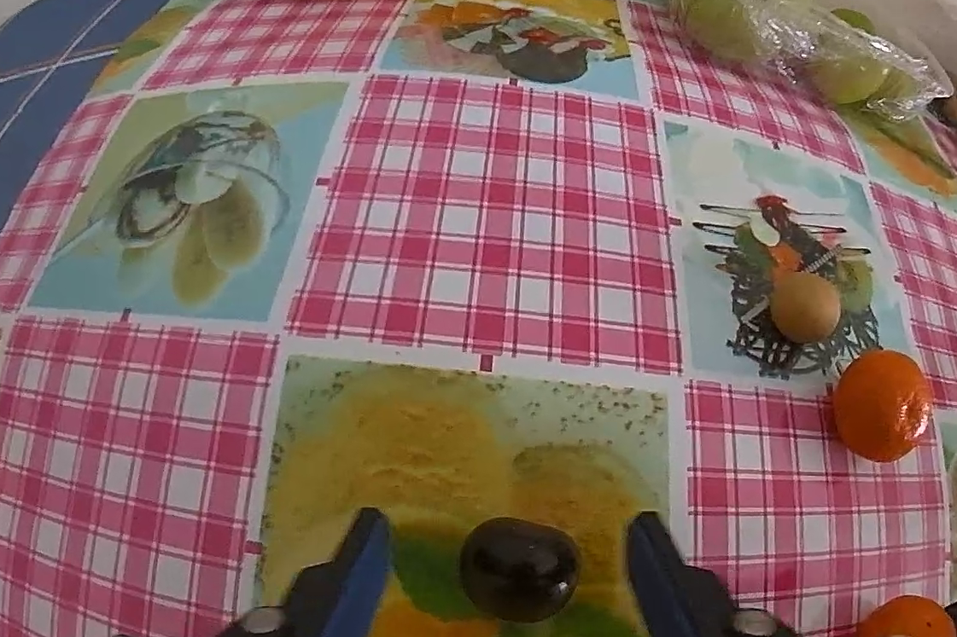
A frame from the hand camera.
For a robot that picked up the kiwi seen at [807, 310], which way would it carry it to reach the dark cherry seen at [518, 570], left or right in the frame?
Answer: left
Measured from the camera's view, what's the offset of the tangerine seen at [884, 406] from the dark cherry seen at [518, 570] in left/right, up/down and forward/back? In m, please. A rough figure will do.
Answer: right by 0.11 m, up by 0.03 m, forward by 0.02 m
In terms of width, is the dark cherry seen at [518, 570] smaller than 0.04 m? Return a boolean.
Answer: true
